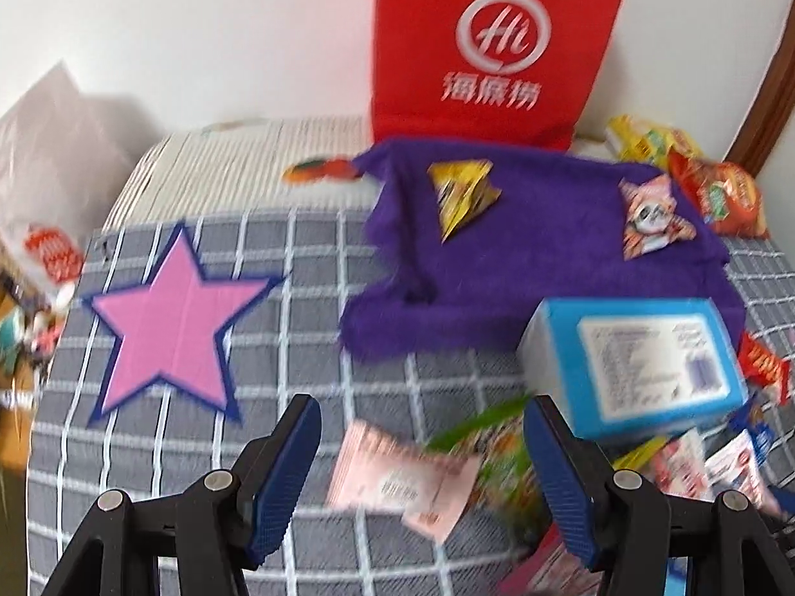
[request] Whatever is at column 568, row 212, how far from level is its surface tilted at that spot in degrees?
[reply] 3°
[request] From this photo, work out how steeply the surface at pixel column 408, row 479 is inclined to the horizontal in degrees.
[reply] 9°
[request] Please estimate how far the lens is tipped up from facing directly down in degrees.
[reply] 37°
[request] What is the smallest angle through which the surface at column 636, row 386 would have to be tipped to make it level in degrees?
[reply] 5°
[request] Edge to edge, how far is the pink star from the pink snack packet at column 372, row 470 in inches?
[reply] 3 inches
